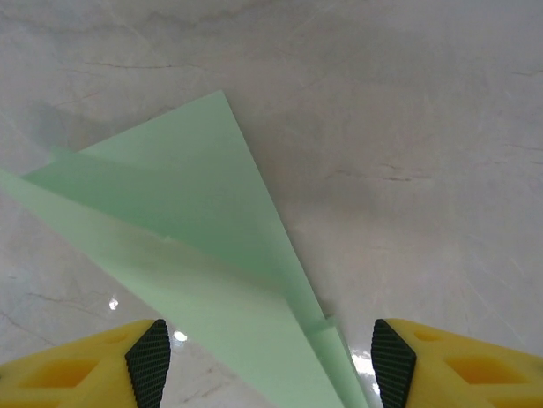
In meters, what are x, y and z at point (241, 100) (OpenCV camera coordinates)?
(-0.011, -0.038, 0.128)

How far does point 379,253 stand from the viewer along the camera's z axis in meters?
0.14

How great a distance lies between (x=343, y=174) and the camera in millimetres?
131

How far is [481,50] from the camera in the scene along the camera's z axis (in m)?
0.12

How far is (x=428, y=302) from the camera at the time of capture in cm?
13.9

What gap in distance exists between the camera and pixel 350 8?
4.78 inches

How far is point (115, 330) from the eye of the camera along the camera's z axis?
81 mm

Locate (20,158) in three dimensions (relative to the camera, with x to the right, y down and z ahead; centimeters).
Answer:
(-9.9, -1.8, 13.4)

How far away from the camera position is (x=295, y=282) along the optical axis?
13.9 centimetres

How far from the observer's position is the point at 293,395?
5.80 inches

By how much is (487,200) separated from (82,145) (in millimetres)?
156

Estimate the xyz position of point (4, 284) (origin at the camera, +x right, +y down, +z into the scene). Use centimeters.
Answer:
(-11.2, 3.4, 14.3)

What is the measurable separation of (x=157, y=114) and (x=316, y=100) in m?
0.06

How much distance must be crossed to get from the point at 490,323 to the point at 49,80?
0.20 metres

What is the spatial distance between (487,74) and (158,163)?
0.12 m

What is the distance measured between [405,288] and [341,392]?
5.3cm

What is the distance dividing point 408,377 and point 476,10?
0.12m

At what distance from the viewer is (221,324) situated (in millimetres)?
143
